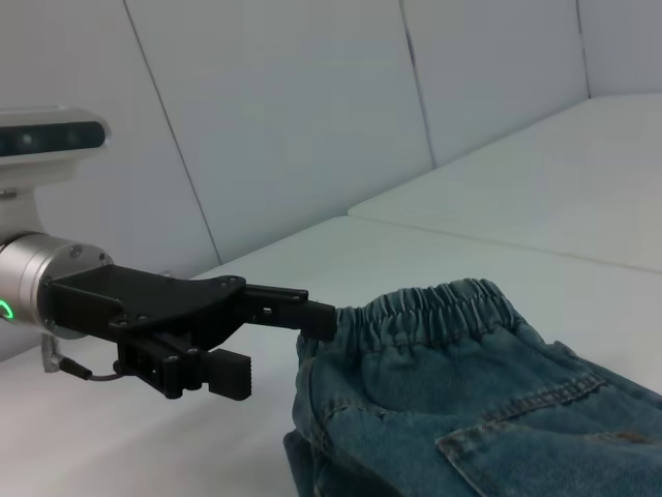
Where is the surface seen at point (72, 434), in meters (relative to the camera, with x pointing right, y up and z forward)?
(-0.226, -0.157, 0.540)

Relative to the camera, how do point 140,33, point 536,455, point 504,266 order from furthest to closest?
point 140,33
point 504,266
point 536,455

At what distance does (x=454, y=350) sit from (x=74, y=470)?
1.000 feet

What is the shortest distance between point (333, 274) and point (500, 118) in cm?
50.1

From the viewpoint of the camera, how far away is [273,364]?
1.807 feet

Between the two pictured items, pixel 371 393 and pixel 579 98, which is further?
pixel 579 98

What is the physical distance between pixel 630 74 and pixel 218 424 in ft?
2.91

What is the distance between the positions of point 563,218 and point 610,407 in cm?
35.6

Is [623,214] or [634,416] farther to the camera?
[623,214]

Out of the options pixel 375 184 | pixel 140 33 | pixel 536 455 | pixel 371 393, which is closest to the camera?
pixel 536 455

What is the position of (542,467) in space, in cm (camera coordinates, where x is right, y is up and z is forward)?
(9.9, -10.5, 30.4)

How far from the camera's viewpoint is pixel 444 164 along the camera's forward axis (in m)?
1.03

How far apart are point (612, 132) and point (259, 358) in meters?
0.65

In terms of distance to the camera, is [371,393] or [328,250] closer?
[371,393]

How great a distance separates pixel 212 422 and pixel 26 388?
0.28 m

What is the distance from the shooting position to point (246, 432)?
1.512ft

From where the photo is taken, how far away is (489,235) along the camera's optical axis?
693 millimetres

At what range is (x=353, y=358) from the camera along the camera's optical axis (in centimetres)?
40.2

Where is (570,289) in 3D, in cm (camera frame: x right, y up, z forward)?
(19.4, -3.3, 52.5)

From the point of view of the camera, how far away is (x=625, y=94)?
106.0 cm

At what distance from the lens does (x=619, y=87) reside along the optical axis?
3.456 ft

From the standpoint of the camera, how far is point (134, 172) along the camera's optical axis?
812mm

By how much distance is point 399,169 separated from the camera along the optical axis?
0.99 m
